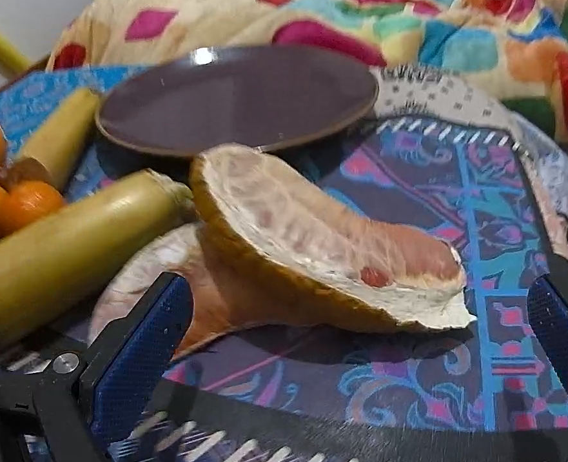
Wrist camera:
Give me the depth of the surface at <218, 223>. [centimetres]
12.8
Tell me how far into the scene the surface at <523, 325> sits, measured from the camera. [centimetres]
12.9
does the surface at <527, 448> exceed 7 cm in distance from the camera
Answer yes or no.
yes
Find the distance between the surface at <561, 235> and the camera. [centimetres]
16.6
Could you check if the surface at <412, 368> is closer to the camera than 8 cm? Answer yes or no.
no
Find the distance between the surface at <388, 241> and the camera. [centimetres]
13.8
